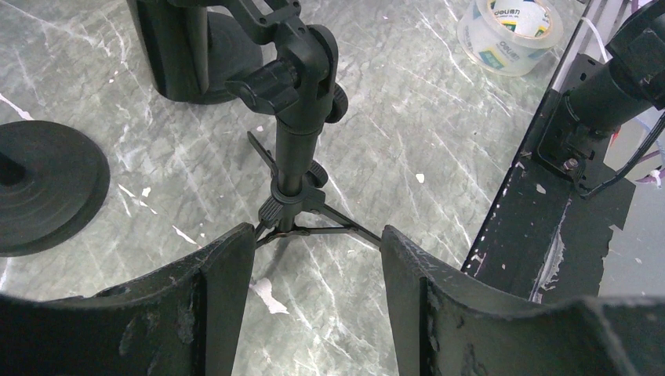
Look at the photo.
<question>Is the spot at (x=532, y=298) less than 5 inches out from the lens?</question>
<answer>No</answer>
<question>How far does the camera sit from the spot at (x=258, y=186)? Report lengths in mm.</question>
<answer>Approximately 296 millimetres</answer>
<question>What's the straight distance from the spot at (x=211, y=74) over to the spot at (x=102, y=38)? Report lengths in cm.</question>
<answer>Approximately 12.1 centimetres</answer>
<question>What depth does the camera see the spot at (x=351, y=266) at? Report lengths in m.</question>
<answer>Approximately 0.281 metres</answer>
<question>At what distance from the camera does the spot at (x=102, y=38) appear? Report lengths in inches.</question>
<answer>Approximately 13.0 inches</answer>
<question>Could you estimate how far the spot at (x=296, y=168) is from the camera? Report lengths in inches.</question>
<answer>Approximately 7.4 inches</answer>
